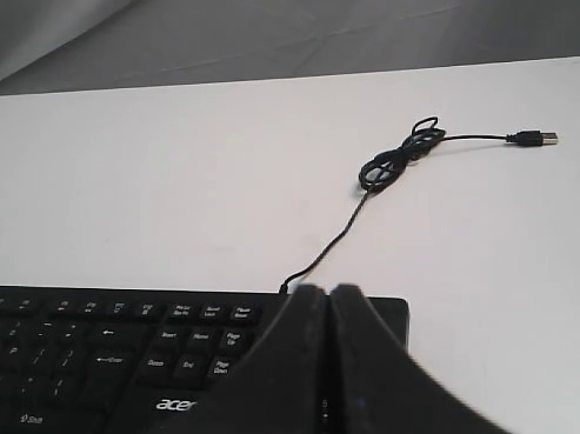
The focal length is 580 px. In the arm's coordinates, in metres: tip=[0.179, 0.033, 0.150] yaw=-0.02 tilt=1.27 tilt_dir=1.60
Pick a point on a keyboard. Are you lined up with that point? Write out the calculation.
Keyboard: pixel (59, 373)
Where the gripper would land if lowered straight down: below the image
Gap right in the image ≈ -0.167 m
Gap up in the image ≈ 0.122 m
Image right, in the arm's axes = (cos(yaw), sin(yaw)) = (cos(-0.02), sin(-0.02)) = (1.000, -0.020)
Image up, in the arm's axes = (-sin(yaw), cos(yaw)) = (0.020, 1.000)
Move = gap right × image right + gap up × image up = -0.167 × (1.000, -0.020) + 0.122 × (0.020, 1.000) = (-0.165, 0.125) m
Goal = tip + move = (0.179, 0.033) + (-0.165, 0.125) = (0.014, 0.158) m
Length of the move = √((-0.165)² + 0.125²) = 0.207 m
Lined up (within 0.02 m)? 0.207 ≥ 0.02, so no
